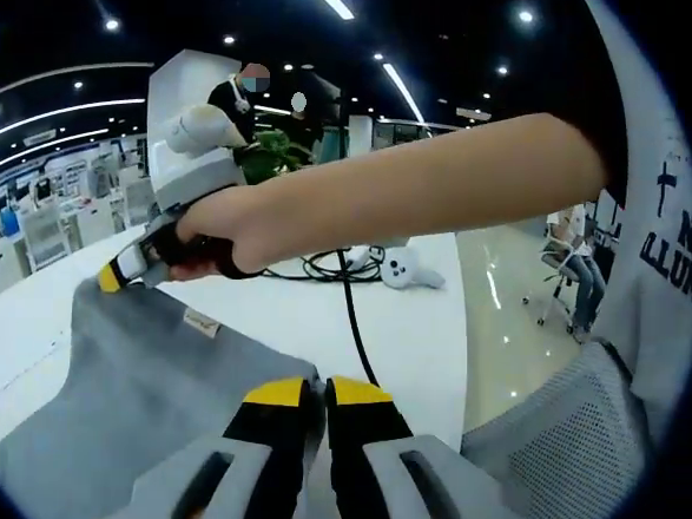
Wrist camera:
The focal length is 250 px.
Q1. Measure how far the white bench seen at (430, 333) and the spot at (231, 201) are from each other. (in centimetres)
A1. 34.6 centimeters

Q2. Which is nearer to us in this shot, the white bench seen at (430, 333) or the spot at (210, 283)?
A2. The white bench seen at (430, 333)

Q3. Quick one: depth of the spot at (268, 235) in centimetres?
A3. 15.0 centimeters

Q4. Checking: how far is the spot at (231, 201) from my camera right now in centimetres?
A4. 14.5 centimeters

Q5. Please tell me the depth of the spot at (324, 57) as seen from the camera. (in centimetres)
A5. 301.9 centimeters

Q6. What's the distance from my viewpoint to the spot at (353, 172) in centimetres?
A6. 13.6 centimeters

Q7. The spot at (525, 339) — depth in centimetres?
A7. 155.3 centimeters

